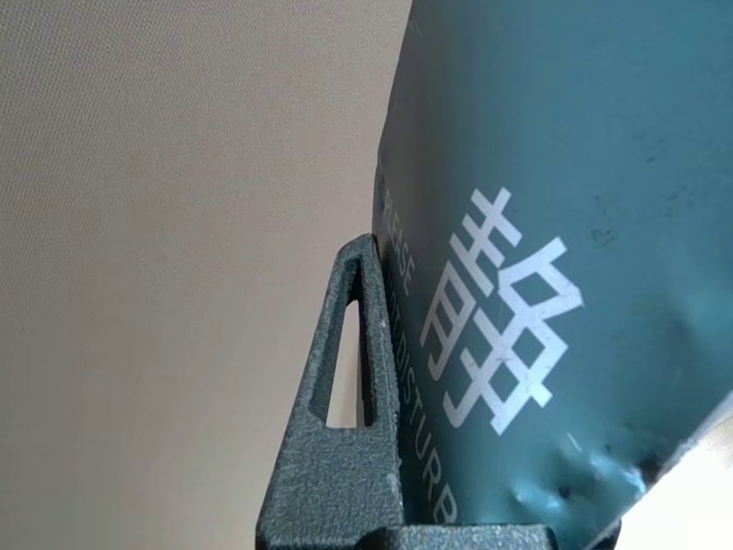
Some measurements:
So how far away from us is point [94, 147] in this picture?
25.5 cm
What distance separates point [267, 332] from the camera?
42.0 cm
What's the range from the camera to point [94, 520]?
46.2 cm
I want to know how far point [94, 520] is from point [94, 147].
35.0 cm
